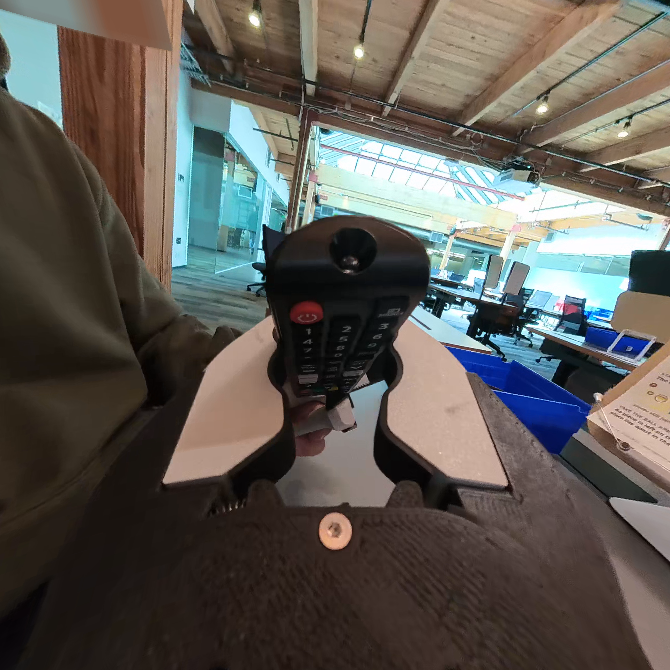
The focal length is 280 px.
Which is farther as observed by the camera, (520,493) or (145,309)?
(145,309)

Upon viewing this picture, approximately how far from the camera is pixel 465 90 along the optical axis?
395.2cm

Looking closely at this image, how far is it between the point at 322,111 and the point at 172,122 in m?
4.845

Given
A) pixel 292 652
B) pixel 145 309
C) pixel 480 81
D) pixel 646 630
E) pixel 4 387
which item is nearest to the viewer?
pixel 292 652

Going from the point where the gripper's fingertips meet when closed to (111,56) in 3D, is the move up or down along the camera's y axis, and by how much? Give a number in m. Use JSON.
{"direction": "up", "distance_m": 0.588}

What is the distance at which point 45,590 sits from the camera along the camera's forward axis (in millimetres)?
199

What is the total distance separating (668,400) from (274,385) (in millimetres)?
509

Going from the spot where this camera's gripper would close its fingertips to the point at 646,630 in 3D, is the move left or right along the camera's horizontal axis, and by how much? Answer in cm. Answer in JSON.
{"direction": "right", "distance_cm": 27.6}

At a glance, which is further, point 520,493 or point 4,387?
point 4,387

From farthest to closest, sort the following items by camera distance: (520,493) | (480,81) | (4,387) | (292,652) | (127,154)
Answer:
(480,81) → (127,154) → (4,387) → (520,493) → (292,652)

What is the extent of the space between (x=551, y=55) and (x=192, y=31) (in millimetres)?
4372

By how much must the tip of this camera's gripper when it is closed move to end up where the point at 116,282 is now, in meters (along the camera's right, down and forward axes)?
(-0.276, -0.058, 0.210)

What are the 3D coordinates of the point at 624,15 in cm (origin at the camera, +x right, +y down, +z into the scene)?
(258.3, -285.1, 250.6)

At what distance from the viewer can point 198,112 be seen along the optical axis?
4.473 m

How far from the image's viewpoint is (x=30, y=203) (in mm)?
268

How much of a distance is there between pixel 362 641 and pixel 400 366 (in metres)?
0.067

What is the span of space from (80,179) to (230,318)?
9.558ft

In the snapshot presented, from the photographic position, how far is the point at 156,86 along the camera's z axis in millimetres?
664

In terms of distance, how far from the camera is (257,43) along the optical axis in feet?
12.745

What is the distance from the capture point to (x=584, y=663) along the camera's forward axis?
37 mm

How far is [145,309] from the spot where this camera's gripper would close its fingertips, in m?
0.360

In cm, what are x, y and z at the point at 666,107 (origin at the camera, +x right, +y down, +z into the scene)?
(408.1, -280.5, 346.3)

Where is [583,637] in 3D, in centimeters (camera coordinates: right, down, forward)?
(3.5, 4.2, 3.9)

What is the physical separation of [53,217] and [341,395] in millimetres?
349

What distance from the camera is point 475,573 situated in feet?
0.148

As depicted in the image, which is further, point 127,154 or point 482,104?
point 482,104

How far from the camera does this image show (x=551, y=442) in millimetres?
483
